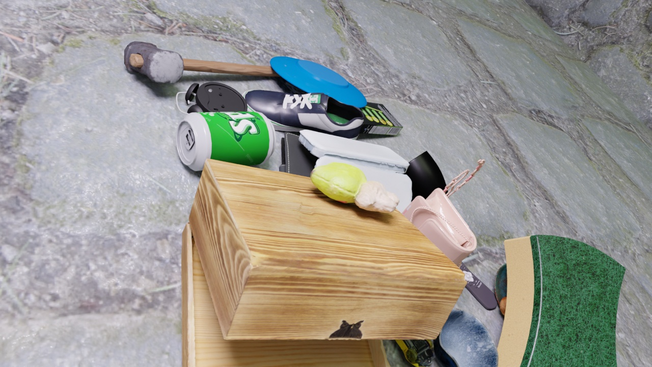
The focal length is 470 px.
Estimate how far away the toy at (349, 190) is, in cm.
60.2
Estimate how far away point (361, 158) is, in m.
0.780
